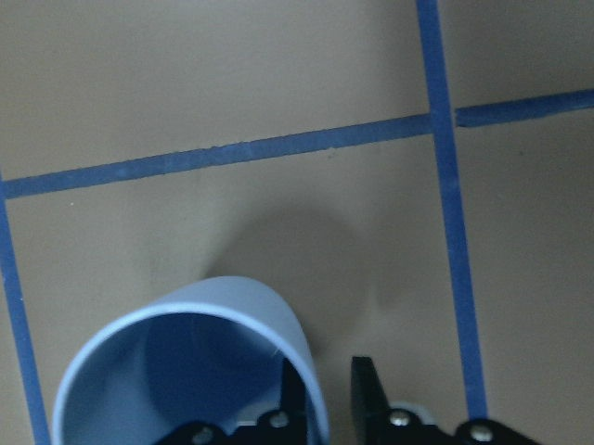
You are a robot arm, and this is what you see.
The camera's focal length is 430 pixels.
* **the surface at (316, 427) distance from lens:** 14.4 centimeters
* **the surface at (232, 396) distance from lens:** 21.0 centimeters
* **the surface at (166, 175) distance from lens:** 22.4 centimeters
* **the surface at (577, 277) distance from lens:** 21.0 centimeters
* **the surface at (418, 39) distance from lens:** 20.8 centimeters
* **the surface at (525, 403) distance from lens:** 21.7 centimeters
